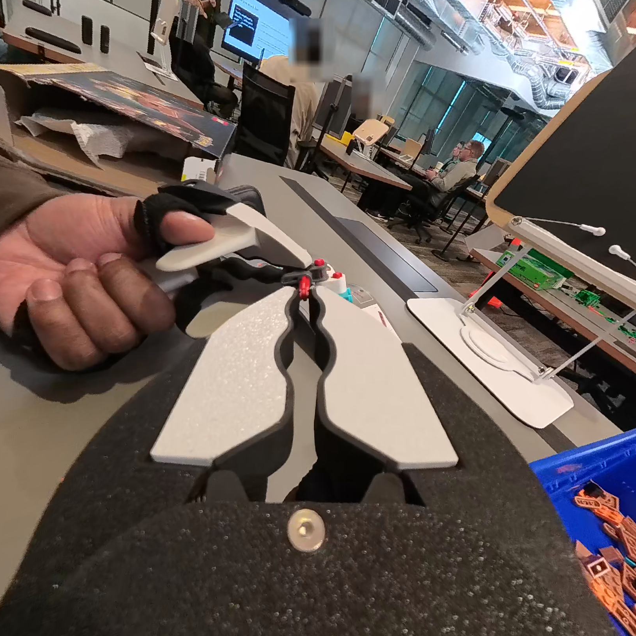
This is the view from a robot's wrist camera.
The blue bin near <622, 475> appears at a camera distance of 314mm.
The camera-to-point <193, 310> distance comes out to 185mm.
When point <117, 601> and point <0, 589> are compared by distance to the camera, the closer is point <117, 601>.
